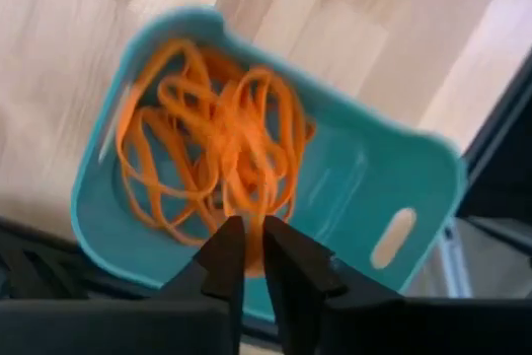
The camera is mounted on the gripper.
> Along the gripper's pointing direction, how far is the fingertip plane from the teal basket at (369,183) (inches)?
3.3
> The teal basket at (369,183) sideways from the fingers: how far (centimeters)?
right: 7.8
